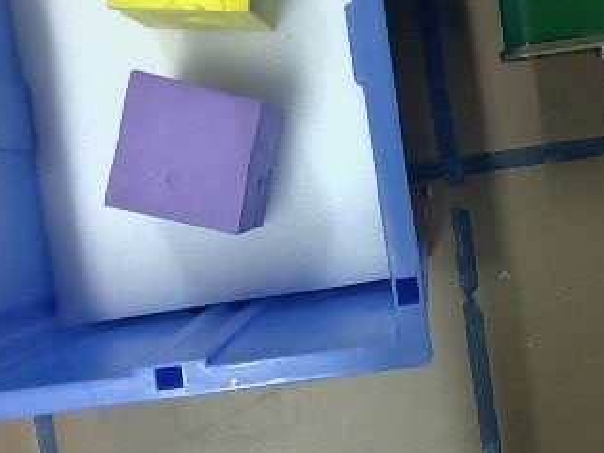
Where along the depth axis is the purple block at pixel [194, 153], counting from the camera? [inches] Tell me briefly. Depth: 14.9 inches.
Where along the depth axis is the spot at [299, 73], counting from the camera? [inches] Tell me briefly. Depth: 16.9 inches.
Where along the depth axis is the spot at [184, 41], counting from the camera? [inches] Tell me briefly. Depth: 17.2 inches.
